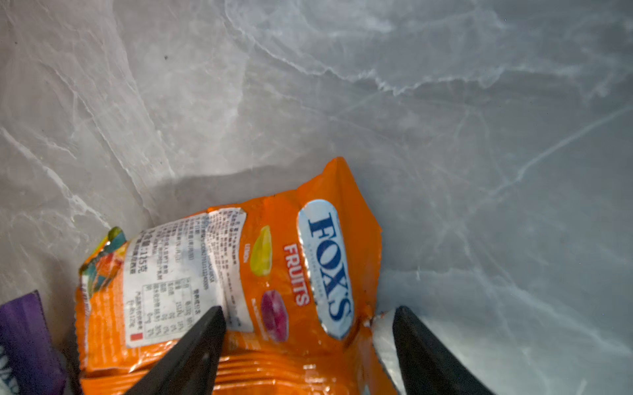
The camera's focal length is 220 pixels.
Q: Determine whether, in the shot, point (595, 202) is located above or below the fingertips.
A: above
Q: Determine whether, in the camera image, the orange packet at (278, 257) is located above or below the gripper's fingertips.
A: above
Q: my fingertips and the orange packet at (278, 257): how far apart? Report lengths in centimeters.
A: 3.6 cm
